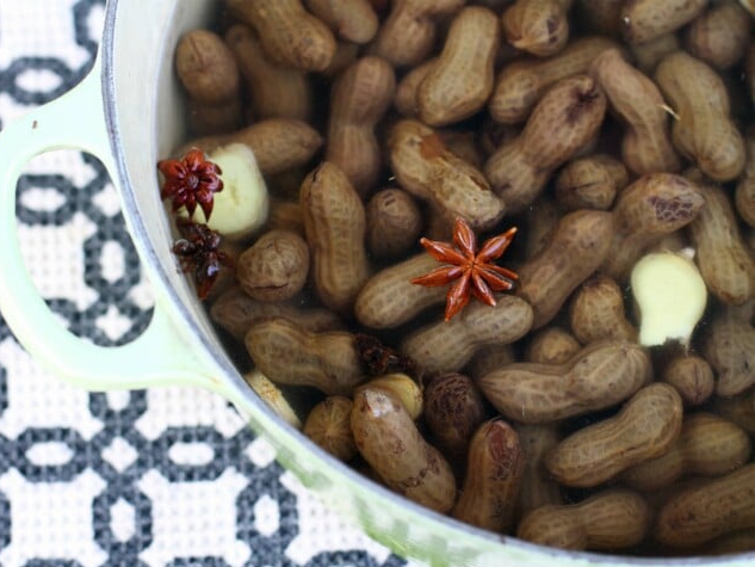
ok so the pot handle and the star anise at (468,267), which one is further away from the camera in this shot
the star anise
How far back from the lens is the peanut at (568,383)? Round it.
0.47 m
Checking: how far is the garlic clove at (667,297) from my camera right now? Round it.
0.48 m
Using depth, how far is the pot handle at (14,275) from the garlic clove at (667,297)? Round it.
0.18 m
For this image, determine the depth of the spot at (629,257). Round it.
0.48 m
